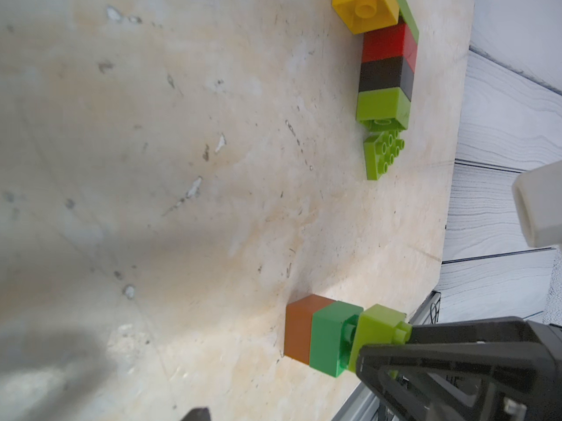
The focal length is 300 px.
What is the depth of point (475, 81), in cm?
59.2
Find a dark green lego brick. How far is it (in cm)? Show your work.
Position in the image: (333, 319)
Endpoints: (311, 331), (352, 343)
Apparent size = sqrt((352 - 311)**2 + (343 - 331)**2) = 43 px
Physical size ~ 2.3 cm
Distance from the camera = focal length * physical size / apparent size = 300 * 2.3 / 43 = 16.0 cm
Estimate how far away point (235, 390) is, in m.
0.15
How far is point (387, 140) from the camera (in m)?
0.25
